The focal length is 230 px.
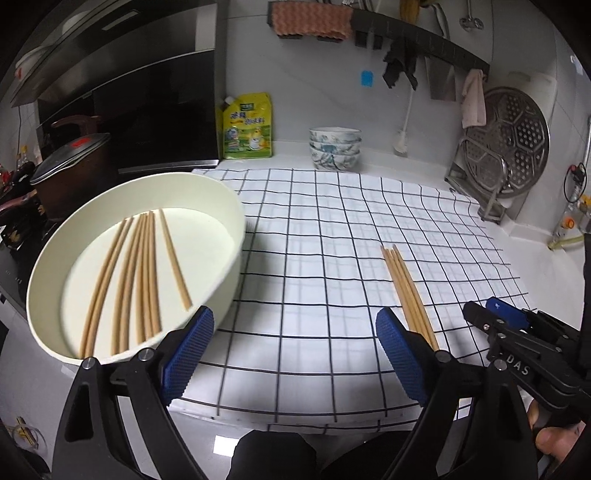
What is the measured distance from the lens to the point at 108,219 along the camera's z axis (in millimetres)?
261

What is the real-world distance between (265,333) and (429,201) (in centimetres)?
42.6

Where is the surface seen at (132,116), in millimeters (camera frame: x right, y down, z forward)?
(-430, -346, 405)

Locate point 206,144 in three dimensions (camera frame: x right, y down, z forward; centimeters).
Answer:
(-21.6, -25.1, 48.0)

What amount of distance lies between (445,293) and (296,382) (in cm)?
22.3

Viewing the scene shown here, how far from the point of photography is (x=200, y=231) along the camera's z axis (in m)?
0.27

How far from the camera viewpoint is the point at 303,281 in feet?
0.84

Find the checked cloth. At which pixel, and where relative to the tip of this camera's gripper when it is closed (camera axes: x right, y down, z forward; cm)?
[332, 229], offset (5.6, -6.1, 20.3)

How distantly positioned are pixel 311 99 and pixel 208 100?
0.25 m

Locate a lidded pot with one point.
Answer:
(70, 167)

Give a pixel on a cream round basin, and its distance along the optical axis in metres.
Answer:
[228,236], 0.272 metres

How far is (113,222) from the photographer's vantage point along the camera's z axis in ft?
0.89

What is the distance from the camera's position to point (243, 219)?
0.667 ft

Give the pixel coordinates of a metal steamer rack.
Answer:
[506,148]

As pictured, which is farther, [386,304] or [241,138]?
[241,138]

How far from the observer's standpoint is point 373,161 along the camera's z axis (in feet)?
1.84

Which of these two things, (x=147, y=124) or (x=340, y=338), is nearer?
(x=340, y=338)

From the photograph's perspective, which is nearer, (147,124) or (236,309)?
(236,309)

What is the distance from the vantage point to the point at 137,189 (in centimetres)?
27.7

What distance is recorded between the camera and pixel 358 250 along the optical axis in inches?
11.90

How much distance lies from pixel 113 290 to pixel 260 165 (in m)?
0.42

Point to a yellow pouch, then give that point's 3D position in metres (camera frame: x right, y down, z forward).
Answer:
(247, 127), at (-0.120, -0.301, 0.502)
